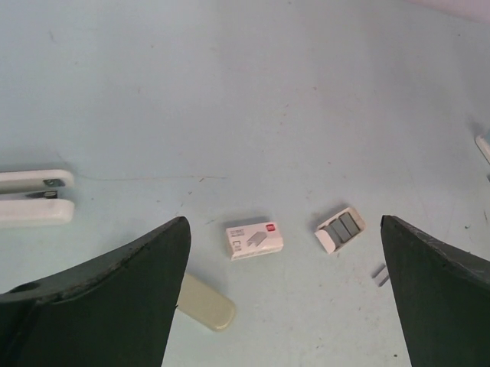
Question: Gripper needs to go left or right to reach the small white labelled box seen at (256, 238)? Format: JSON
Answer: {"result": "left"}

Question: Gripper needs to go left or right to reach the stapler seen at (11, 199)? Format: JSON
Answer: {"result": "left"}

